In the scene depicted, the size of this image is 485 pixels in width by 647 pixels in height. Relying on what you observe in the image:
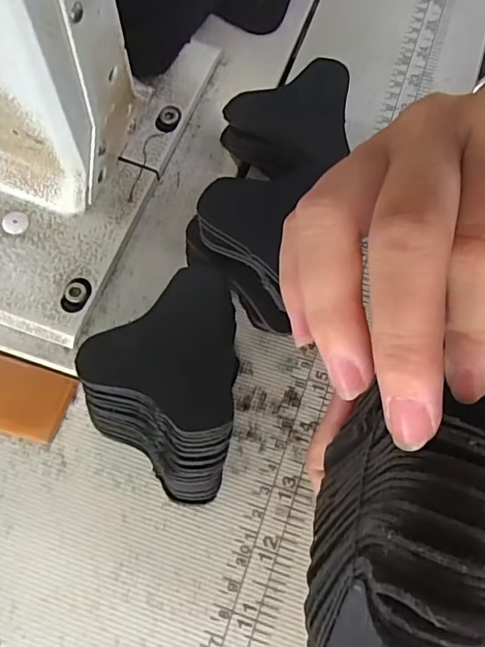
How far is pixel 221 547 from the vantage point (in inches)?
9.33

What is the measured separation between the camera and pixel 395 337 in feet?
0.367

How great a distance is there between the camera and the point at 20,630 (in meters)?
0.234

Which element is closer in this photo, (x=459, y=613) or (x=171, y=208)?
(x=459, y=613)

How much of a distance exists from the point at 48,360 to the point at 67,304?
1.09 inches

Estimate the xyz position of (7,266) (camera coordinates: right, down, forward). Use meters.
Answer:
(-0.112, -0.029, 0.261)

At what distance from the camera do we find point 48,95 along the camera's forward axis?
199mm

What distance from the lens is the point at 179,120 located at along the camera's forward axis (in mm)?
287

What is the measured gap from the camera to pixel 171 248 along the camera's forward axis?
278 millimetres

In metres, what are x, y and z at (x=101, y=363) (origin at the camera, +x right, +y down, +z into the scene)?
(-0.057, 0.015, 0.222)

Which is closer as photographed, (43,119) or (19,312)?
(43,119)

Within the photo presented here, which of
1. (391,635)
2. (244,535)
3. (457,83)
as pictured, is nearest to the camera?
(391,635)

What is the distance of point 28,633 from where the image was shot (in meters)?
0.234

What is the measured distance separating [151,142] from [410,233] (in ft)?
0.694

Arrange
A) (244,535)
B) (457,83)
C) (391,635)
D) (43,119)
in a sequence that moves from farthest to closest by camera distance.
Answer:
(457,83) → (244,535) → (43,119) → (391,635)

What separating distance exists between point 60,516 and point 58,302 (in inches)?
3.75

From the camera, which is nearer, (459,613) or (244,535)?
(459,613)

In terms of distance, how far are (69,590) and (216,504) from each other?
0.067m

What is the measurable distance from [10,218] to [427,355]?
22.5cm

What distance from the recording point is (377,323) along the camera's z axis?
0.114m

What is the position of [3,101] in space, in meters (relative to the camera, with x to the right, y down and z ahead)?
(-0.095, -0.090, 0.212)

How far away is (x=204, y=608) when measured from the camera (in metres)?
0.231

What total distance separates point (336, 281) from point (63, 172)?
0.591 ft
